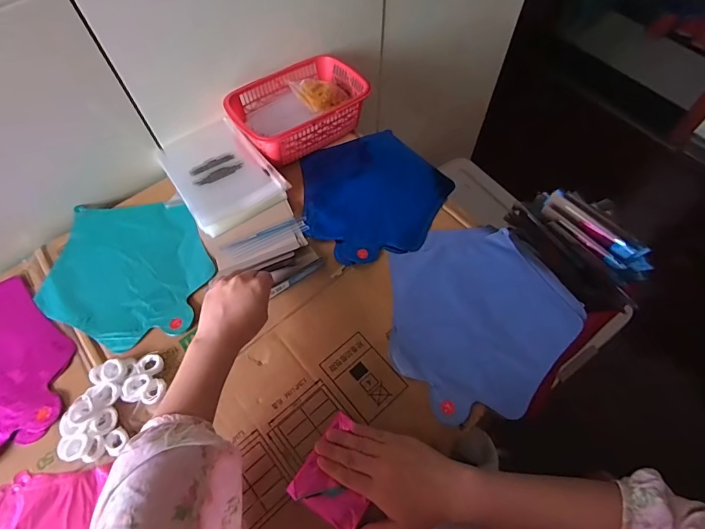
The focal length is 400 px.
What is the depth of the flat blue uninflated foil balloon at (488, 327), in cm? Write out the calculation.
Endpoints: (392, 317), (587, 317)
Physical size ~ 25.2 cm
Size in pixels = 587 - 392 = 195 px
Distance = focal length * physical size / size in pixels = 400 * 25.2 / 195 = 51.7 cm
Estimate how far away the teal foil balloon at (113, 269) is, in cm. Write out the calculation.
Endpoints: (47, 274), (215, 274)
Physical size ~ 23.4 cm
Size in pixels = 215 - 47 = 168 px
Distance = focal length * physical size / size in pixels = 400 * 23.4 / 168 = 55.7 cm
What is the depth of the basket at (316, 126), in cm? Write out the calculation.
Endpoints: (243, 134), (365, 78)
Physical size ~ 22.3 cm
Size in pixels = sqrt((365 - 243)**2 + (134 - 78)**2) = 134 px
Distance = focal length * physical size / size in pixels = 400 * 22.3 / 134 = 66.6 cm
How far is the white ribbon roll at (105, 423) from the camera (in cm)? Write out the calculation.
Endpoints: (90, 431), (114, 408)
Physical size ~ 3.8 cm
Size in pixels = sqrt((114 - 90)**2 + (431 - 408)**2) = 33 px
Distance = focal length * physical size / size in pixels = 400 * 3.8 / 33 = 46.1 cm
